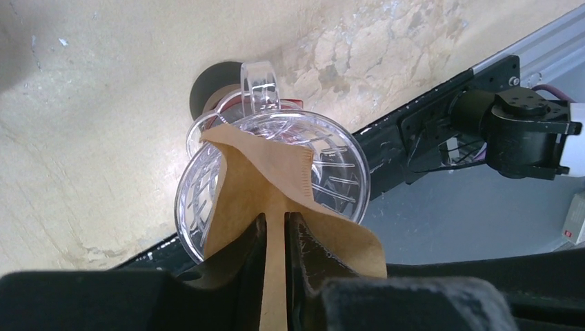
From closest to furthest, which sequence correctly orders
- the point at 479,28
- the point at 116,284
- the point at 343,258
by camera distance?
the point at 116,284
the point at 343,258
the point at 479,28

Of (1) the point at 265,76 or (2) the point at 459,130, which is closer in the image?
(1) the point at 265,76

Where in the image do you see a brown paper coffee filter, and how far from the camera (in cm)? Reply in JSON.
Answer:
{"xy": [276, 172], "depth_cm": 13.0}

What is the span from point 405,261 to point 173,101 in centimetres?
46.8

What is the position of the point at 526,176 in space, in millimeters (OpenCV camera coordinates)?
(256, 9, 328)

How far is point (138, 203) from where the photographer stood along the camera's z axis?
34.9cm

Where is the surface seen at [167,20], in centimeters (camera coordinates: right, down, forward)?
(-12.3, -14.1, 28.0)

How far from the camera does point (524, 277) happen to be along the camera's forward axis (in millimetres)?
96

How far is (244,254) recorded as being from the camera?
3.69 inches

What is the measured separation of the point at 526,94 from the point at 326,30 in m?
0.238

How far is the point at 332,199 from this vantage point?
0.180 meters

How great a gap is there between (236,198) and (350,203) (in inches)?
3.11

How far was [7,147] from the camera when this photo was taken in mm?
285

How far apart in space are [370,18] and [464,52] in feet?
0.508

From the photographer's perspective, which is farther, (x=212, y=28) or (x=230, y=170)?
(x=212, y=28)

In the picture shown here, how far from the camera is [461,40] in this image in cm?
38.8

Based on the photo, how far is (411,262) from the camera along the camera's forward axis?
21.65 inches

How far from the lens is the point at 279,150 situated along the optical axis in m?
0.133
